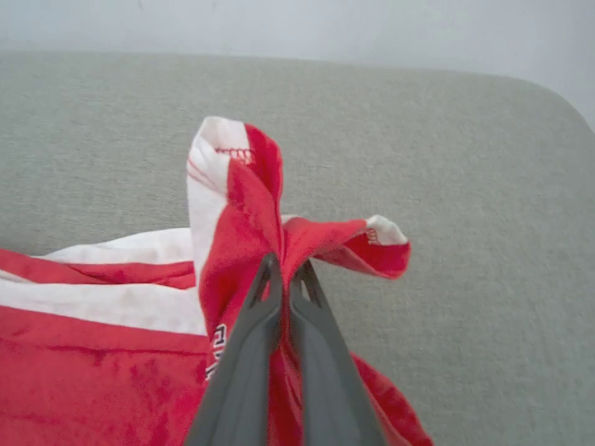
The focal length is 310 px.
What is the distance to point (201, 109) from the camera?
0.281 m

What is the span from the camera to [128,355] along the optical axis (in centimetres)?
15.0

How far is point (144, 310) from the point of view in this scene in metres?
0.162

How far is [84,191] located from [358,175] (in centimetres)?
20.9

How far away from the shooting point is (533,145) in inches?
11.20

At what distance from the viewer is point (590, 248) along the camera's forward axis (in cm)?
22.8

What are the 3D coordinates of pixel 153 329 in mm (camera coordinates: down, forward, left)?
(58, 158, 79)

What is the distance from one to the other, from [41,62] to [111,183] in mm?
220

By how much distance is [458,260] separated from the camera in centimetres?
21.2

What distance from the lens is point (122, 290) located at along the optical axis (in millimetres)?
167

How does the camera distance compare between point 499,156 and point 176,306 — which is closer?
point 176,306

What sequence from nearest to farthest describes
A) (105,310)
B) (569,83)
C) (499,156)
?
(105,310), (499,156), (569,83)

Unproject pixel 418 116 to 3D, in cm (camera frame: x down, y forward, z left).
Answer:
(-9.9, 29.2, -11.2)

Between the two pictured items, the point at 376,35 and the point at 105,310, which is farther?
the point at 376,35

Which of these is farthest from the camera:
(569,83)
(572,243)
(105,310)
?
(569,83)

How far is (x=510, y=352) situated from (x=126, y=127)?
334 mm

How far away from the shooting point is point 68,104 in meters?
0.279

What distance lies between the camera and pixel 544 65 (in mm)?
466

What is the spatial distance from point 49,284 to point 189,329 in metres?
0.086

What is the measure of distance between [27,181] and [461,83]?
410 mm

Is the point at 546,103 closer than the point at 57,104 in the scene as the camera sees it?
No

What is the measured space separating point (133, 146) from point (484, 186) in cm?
28.9

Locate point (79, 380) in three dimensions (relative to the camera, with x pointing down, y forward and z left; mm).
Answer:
(79, 140, 110)
